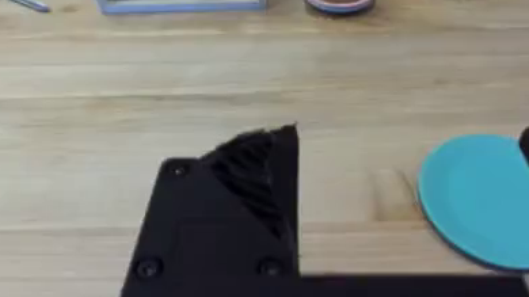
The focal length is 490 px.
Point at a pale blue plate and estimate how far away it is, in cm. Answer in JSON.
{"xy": [487, 210], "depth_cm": 34.7}
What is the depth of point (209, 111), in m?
0.43
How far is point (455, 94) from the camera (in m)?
0.44
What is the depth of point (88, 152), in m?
0.40
